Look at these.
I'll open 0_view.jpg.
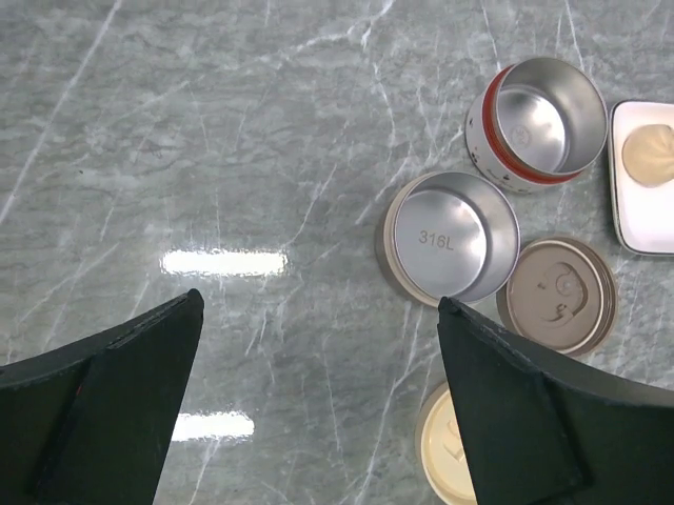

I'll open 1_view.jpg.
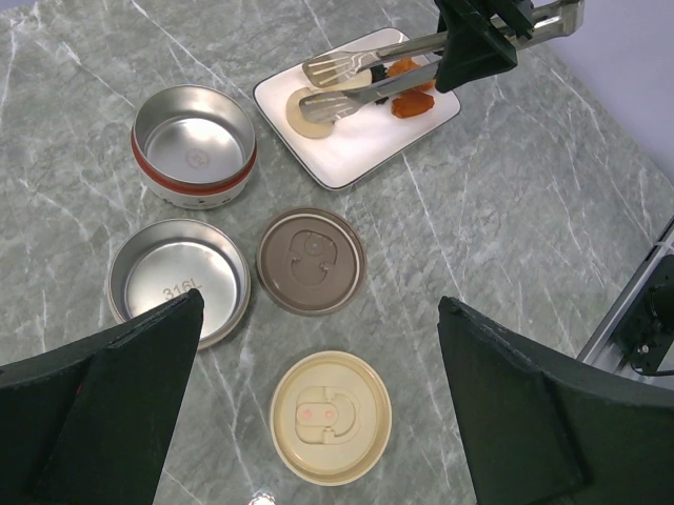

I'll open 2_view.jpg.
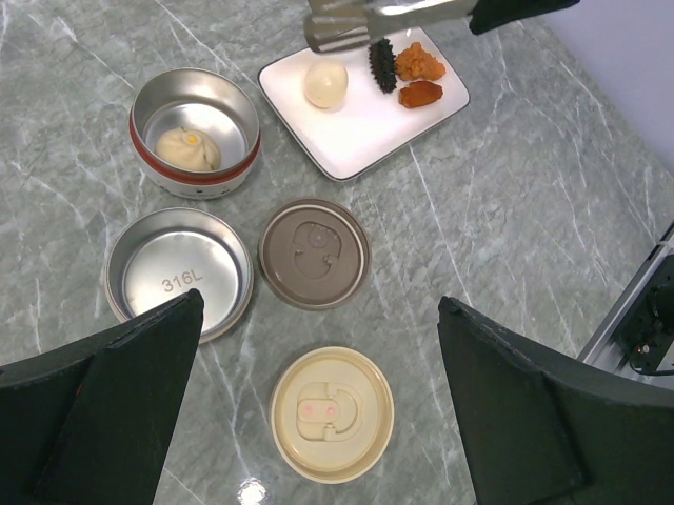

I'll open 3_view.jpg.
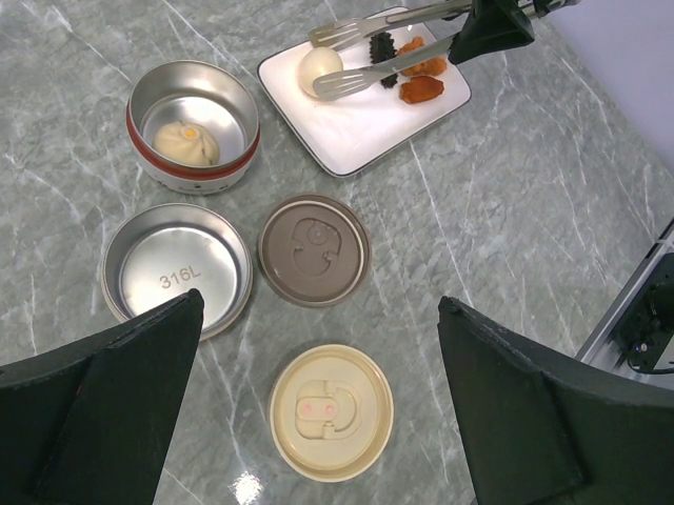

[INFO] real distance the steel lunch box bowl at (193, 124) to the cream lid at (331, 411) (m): 0.293
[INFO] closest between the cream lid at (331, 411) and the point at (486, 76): cream lid at (331, 411)
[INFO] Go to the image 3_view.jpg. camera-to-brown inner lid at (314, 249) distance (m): 0.419
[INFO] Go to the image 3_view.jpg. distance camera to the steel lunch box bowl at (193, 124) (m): 0.375
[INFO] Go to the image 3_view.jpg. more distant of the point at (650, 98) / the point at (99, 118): point at (650, 98)
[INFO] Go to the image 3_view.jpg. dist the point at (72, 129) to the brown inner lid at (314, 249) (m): 0.251
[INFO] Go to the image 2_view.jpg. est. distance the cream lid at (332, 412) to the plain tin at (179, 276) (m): 0.189
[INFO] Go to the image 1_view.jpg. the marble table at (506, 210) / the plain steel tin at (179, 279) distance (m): 0.416
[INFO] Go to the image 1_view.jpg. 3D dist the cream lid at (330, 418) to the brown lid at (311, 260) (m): 0.157
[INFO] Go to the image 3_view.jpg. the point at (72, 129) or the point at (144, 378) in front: point at (144, 378)
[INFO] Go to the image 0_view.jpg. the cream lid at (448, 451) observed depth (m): 0.360
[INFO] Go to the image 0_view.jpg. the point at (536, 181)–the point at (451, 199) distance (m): 0.074
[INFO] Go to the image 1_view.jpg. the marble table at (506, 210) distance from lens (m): 0.549
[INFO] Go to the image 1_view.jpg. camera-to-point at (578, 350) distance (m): 0.512
